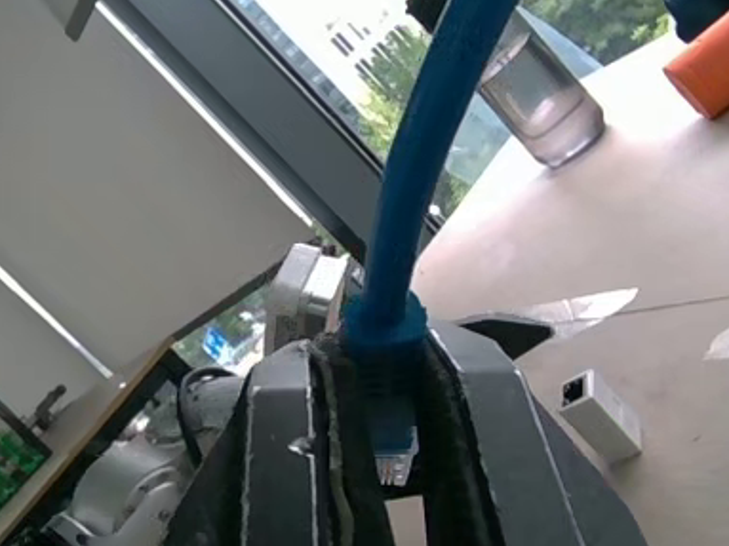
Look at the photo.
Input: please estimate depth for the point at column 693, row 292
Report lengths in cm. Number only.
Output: 39.1
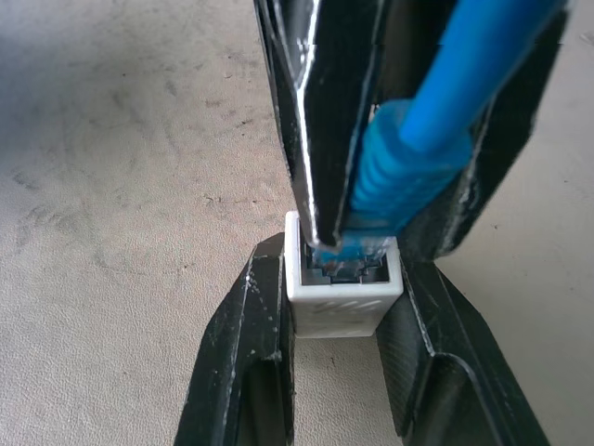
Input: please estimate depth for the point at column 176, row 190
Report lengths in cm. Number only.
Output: 11.9
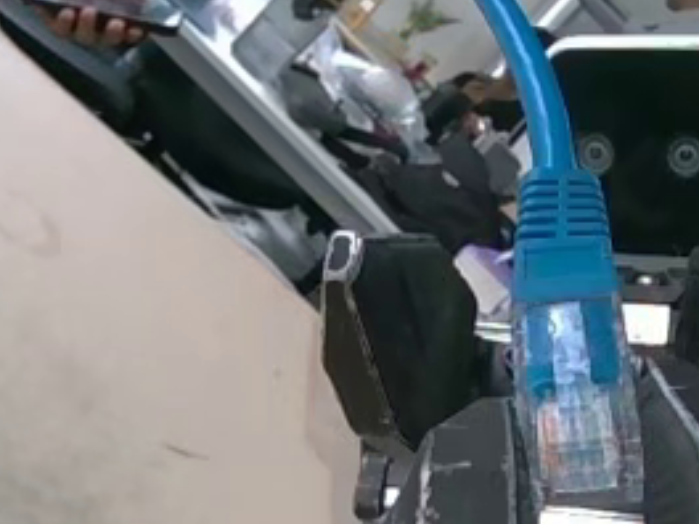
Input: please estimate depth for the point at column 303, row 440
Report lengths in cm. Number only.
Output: 58.6
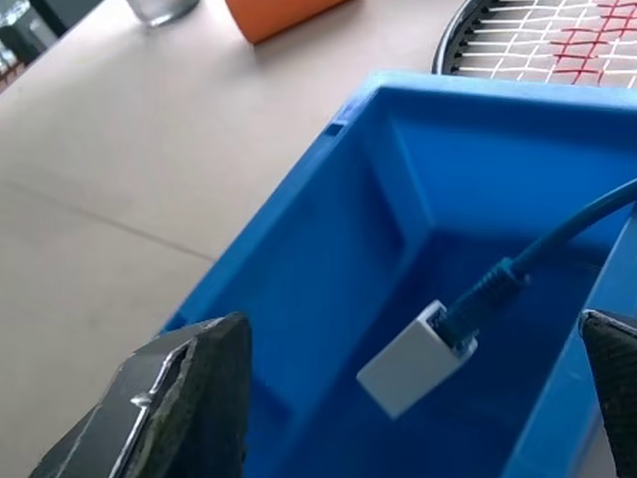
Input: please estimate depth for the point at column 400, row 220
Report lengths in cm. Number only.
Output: 24.5
